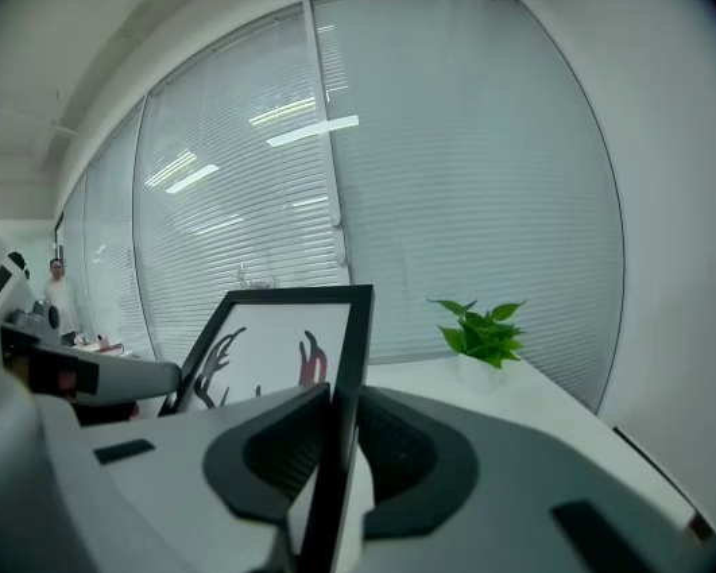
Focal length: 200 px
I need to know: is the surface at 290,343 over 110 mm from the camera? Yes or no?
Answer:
Yes
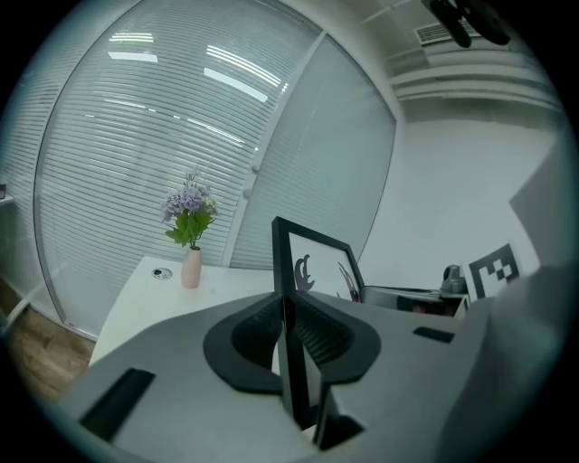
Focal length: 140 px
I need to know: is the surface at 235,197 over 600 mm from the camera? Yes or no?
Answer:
No
